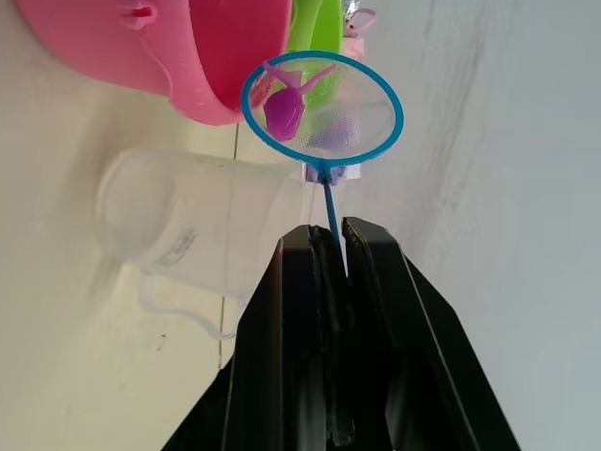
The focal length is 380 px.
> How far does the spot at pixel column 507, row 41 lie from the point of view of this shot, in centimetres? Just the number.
59
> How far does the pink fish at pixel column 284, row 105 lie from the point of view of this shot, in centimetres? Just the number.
17
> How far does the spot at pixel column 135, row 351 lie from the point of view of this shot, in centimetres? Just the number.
27
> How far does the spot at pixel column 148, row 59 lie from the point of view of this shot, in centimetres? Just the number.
13
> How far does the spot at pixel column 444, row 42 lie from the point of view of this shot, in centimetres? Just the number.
59
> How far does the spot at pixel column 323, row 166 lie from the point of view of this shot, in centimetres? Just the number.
16
